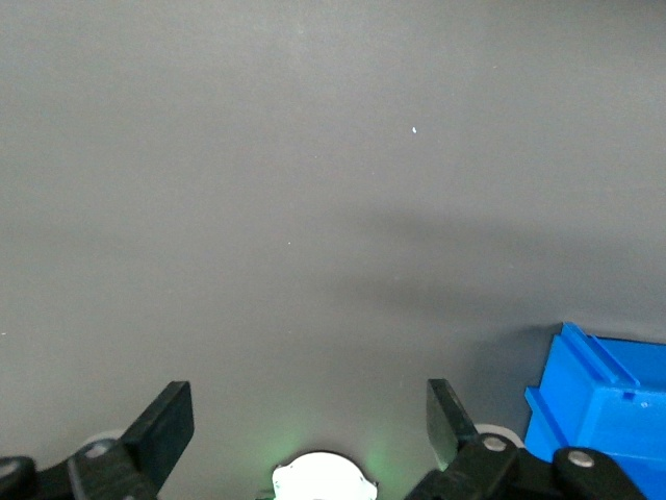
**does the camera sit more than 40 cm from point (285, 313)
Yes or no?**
Yes

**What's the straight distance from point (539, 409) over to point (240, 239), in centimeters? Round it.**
Around 49 cm, point to point.

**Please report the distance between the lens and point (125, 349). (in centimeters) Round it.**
It's about 65 cm away.

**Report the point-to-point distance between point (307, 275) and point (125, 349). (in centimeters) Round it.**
Around 33 cm.

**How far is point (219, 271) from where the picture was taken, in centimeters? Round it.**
About 59 cm.

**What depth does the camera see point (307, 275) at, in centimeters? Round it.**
About 58 cm.

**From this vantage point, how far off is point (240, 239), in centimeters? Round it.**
57 cm.

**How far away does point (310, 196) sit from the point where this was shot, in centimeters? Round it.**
It's roughly 54 cm from the lens.

